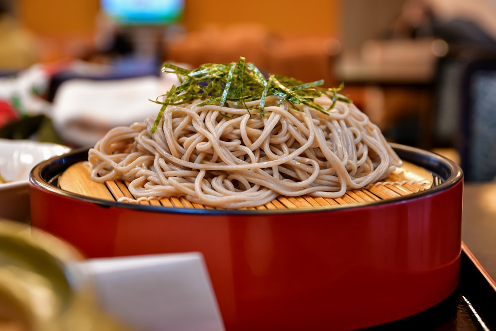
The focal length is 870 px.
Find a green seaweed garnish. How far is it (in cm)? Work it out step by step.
Pixel: (239, 88)
Endpoints: (160, 95), (341, 89)
Apparent size = √((341 − 160)² + (95 − 89)²) = 181 px
True size ≈ 9.2 cm
Distance from the camera = focal length × true size ÷ apparent size = 870 × 9.2 ÷ 181 = 44.2 cm
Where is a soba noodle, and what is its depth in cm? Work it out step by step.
Pixel: (247, 153)
Endpoints: (88, 158), (391, 148)
Apparent size = √((391 − 88)² + (158 − 148)²) = 303 px
True size ≈ 14.7 cm
Distance from the camera = focal length × true size ÷ apparent size = 870 × 14.7 ÷ 303 = 42.2 cm
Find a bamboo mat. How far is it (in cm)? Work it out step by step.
Pixel: (368, 194)
Endpoints: (61, 188), (427, 188)
Apparent size = 427 − 61 = 366 px
True size ≈ 17.3 cm
Distance from the camera = focal length × true size ÷ apparent size = 870 × 17.3 ÷ 366 = 41.1 cm
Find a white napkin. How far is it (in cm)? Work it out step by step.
Pixel: (105, 105)
Endpoints: (52, 120), (176, 83)
Apparent size = √((176 − 52)² + (120 − 83)²) = 129 px
True size ≈ 12.4 cm
Distance from the camera = focal length × true size ÷ apparent size = 870 × 12.4 ÷ 129 = 83.6 cm
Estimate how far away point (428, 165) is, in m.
0.451
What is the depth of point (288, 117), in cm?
42.3
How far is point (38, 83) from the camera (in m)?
0.916
